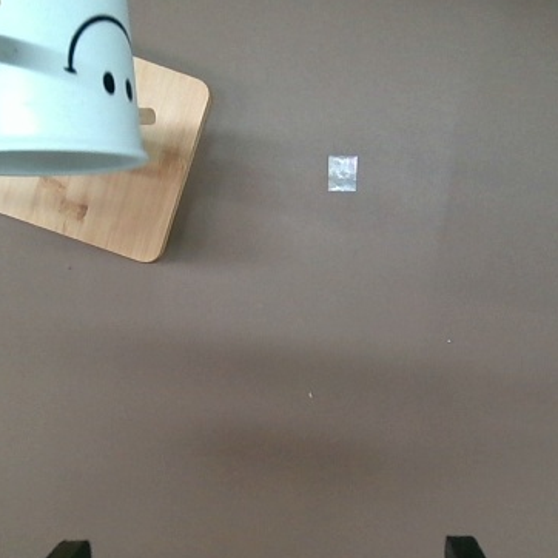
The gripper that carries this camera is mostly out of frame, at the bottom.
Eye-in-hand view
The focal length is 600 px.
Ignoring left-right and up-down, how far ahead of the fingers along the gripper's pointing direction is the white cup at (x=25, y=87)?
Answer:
Close to 0.06 m.
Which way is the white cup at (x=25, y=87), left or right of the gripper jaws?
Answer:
Left, that's it.
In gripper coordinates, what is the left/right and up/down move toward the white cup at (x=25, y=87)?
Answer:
Move the gripper 0.09 m to the left and 0.14 m up.
